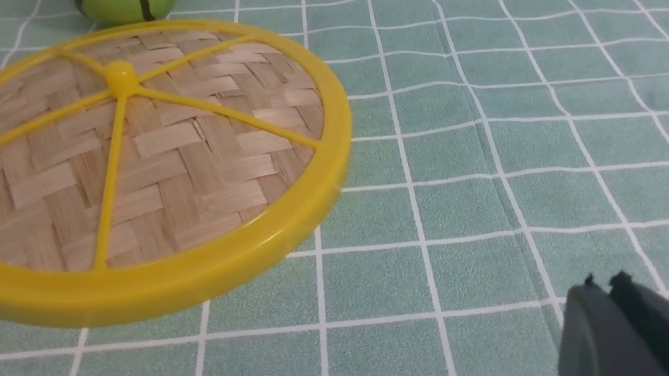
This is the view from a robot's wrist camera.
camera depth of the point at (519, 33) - 14.7 inches
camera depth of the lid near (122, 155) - 10.9 inches
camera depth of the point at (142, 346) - 9.0 inches
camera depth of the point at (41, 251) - 9.5 inches
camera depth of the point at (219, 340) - 9.0 inches
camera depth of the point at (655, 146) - 11.4 inches
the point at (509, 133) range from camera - 12.0 inches
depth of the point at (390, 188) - 11.1 inches
